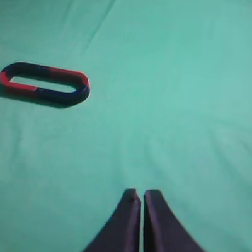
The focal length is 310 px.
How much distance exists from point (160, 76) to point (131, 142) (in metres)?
0.154

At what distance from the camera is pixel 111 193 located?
433mm

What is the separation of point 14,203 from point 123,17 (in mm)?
455

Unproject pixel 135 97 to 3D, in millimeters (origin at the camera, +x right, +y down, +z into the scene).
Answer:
(17, -50, 540)

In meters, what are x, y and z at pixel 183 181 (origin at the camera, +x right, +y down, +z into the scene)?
(0.081, 0.079, 0.435)

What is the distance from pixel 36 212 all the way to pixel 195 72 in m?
0.356

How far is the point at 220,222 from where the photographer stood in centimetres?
39.7

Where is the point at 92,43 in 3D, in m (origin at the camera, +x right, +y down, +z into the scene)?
(-0.068, -0.170, 0.641)

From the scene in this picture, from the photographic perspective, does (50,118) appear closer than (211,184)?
No

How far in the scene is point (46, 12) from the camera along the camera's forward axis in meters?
0.726

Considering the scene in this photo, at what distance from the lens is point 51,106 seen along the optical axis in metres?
0.542

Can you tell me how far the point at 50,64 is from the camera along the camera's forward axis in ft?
2.011

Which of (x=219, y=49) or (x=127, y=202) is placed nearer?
(x=127, y=202)

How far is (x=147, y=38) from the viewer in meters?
0.637

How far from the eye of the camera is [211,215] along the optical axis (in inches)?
15.85

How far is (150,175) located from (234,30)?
37.5 centimetres

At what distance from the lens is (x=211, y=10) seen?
67.5cm

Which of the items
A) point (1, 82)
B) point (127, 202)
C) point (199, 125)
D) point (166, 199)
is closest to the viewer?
point (127, 202)

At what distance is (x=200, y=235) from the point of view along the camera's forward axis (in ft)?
1.277

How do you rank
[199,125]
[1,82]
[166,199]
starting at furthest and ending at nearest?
1. [1,82]
2. [199,125]
3. [166,199]

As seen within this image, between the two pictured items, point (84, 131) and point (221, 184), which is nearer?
point (221, 184)

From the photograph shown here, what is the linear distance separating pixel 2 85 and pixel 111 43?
22.7 cm

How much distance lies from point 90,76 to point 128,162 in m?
0.202
